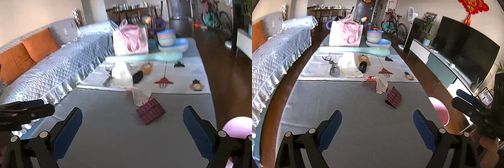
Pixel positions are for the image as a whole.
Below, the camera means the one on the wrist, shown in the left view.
**More than 0.1 m wide: is that true of the dark red checked wrapper at [150, 111]?
A. No B. Yes**
A

**Tell me the distance between the cream paper bag at [122, 74] and the dark red checked wrapper at [150, 111].
A. 0.254 m B. 0.445 m C. 0.779 m**
A

**Tell me the distance between the camera and the cream paper bag at [122, 74].
A. 0.254 m B. 0.118 m C. 0.548 m D. 0.055 m**
C

